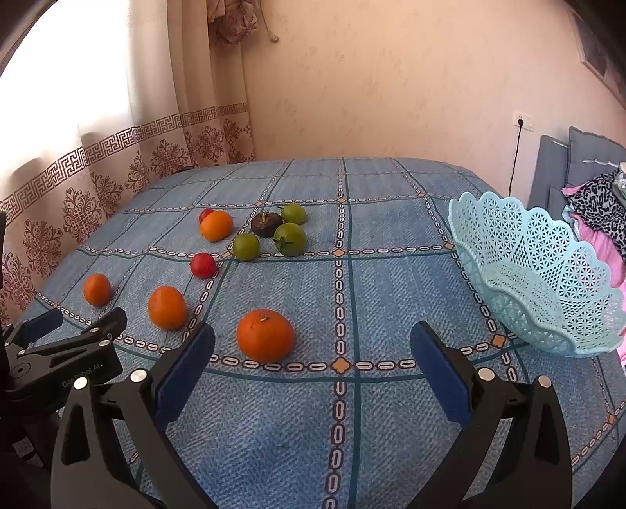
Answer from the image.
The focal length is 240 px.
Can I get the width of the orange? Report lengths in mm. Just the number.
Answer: 39
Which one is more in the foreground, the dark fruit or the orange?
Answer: orange
